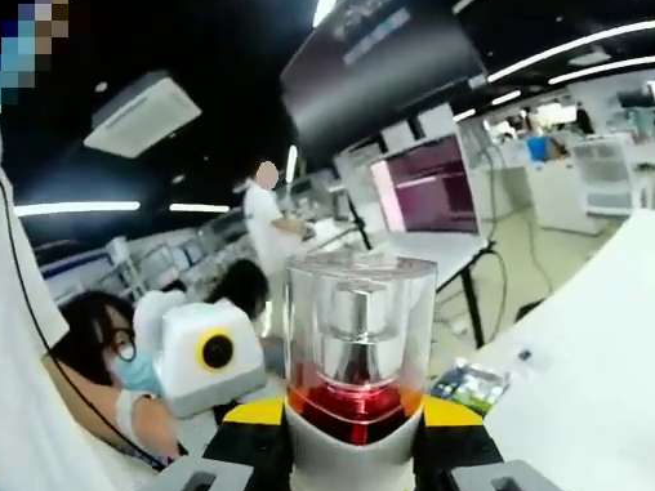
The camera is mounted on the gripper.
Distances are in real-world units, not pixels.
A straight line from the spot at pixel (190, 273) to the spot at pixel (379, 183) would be 176 inches long.
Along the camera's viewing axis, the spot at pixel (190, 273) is 172 inches out.
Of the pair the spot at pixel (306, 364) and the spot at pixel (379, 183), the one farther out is the spot at pixel (379, 183).
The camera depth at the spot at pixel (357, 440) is 3 inches.
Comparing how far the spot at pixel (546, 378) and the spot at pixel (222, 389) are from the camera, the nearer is the spot at pixel (222, 389).
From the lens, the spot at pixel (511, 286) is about 67 inches away.
